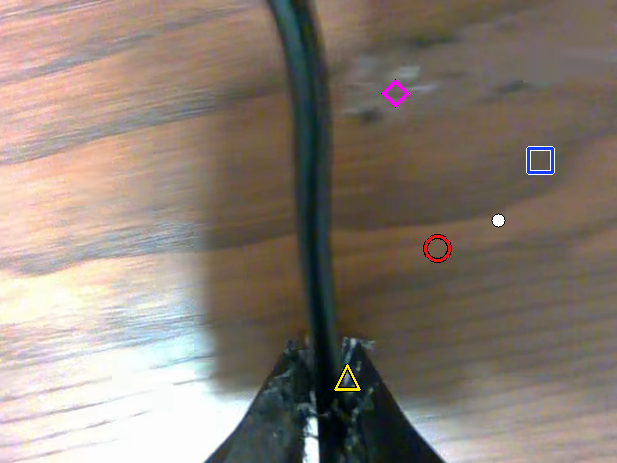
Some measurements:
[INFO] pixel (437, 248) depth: 9.2 cm.
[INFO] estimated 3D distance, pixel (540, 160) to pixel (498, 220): 1.5 cm.
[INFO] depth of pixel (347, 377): 8.2 cm.
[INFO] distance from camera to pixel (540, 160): 8.8 cm.
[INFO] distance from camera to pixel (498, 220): 9.1 cm.
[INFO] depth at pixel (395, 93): 8.8 cm.
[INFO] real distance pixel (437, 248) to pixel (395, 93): 3.5 cm.
